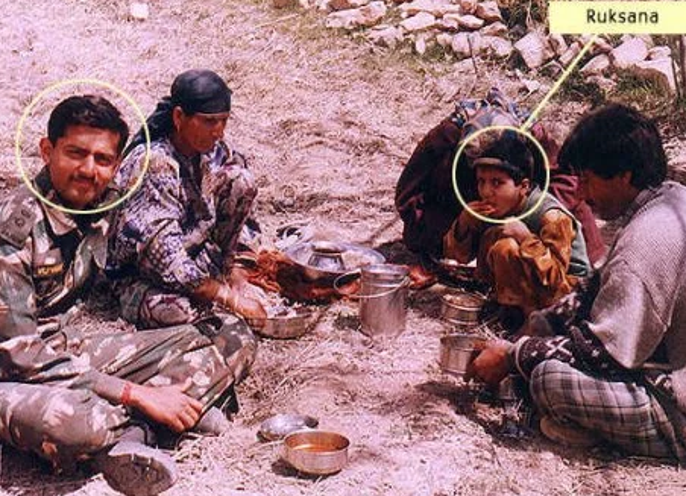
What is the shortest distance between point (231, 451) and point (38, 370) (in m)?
0.73

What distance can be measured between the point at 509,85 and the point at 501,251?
3377mm

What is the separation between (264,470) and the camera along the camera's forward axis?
3480 millimetres

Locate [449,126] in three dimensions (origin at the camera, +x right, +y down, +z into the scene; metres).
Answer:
(0.53, -0.60, 5.04)

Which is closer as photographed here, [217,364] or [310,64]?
[217,364]

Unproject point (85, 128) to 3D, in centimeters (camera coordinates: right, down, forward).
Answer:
(-83, -39, 332)

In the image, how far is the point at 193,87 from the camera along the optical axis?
413 cm

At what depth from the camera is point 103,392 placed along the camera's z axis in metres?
3.39

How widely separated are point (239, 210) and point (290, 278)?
0.40 metres

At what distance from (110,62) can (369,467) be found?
18.1 ft

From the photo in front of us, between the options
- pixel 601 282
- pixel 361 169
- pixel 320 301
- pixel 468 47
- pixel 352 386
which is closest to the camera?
pixel 601 282

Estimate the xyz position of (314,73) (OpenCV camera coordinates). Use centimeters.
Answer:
(-22, -134, 786)

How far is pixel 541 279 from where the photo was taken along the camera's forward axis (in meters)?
4.14

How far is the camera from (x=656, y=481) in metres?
3.38

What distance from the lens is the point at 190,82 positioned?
4138 mm

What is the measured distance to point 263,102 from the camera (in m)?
7.53

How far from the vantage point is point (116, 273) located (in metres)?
4.33

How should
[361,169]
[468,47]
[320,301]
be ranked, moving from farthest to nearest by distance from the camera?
1. [468,47]
2. [361,169]
3. [320,301]

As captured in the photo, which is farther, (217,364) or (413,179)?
(413,179)

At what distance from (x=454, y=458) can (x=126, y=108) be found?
4.55 meters

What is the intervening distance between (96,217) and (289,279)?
141 centimetres

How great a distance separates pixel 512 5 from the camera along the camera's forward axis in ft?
26.2

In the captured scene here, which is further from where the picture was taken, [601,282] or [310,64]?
[310,64]
